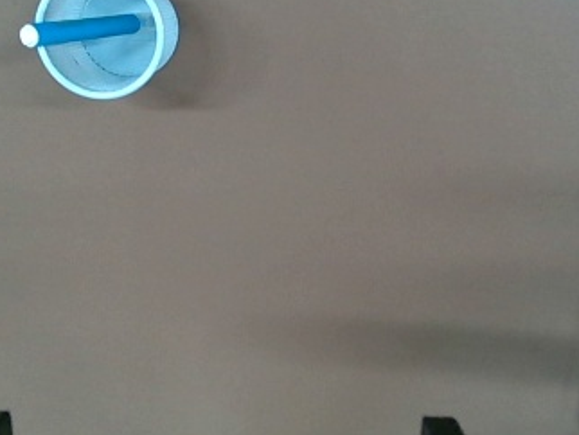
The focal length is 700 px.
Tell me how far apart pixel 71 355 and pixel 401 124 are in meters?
0.370

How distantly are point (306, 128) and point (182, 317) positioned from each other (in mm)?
209

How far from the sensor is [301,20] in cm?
56.5

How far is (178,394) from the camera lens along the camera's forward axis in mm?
668

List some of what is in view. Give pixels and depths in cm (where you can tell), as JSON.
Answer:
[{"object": "pale blue cup", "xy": [123, 74]}, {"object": "blue marker", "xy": [87, 29], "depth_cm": 48.3}]

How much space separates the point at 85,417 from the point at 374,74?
0.423 m

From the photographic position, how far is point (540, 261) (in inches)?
25.00

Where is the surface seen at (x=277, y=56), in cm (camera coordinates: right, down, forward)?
(-1.0, -13.4, 57.3)

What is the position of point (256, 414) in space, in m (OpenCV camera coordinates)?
(-0.033, 0.188, 0.677)

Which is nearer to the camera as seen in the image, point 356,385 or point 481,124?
point 481,124

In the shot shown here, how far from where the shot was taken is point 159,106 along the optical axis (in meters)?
0.584

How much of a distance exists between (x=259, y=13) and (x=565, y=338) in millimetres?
408

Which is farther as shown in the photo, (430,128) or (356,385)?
(356,385)

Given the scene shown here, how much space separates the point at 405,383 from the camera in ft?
2.199

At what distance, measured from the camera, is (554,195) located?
61.6 cm

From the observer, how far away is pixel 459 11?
1.855 ft

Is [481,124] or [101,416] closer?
[481,124]

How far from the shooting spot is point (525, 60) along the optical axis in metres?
0.579
